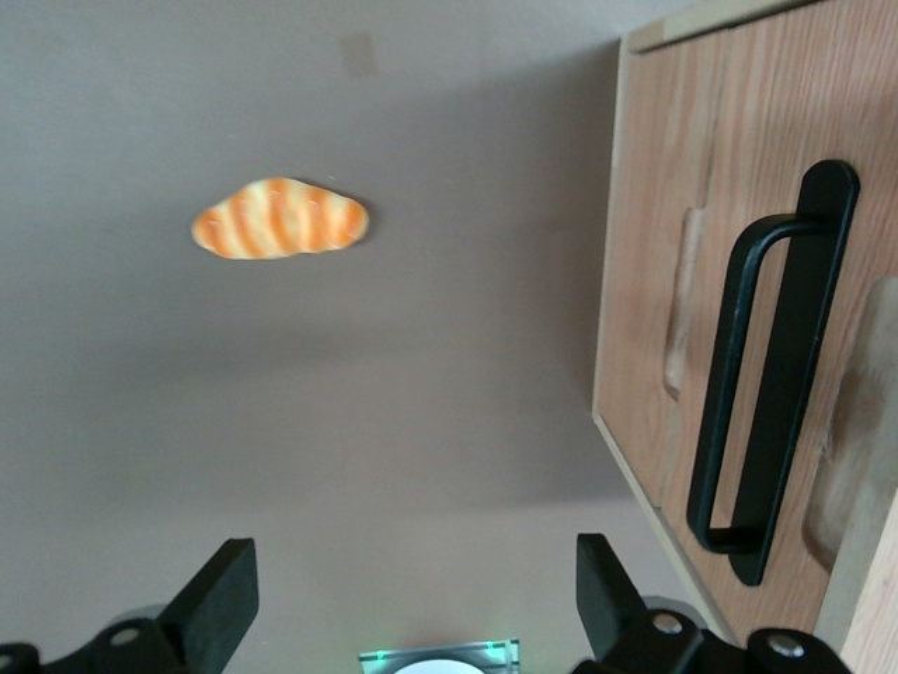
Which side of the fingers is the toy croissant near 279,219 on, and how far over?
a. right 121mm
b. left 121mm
b
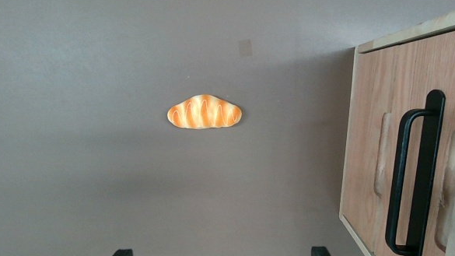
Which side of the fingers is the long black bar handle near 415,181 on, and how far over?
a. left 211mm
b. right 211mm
b
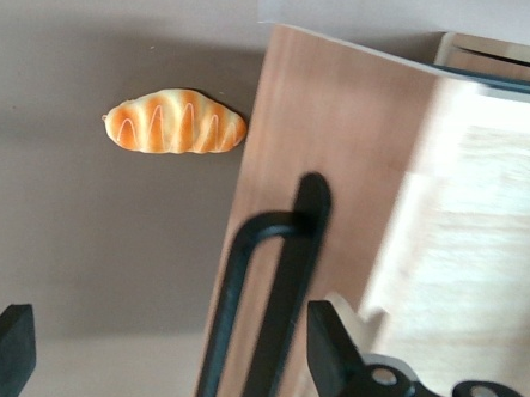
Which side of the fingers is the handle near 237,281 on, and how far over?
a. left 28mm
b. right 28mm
b
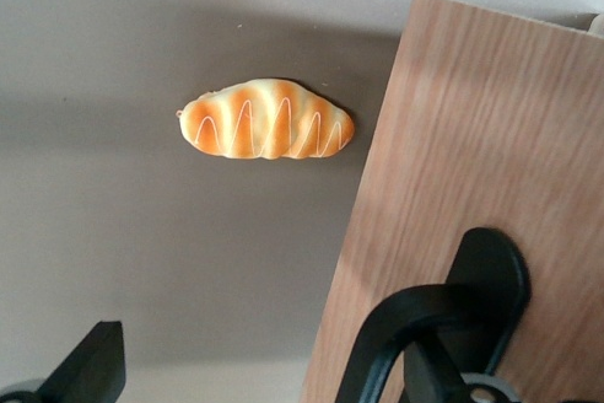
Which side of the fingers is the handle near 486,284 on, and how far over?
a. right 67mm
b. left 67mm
a
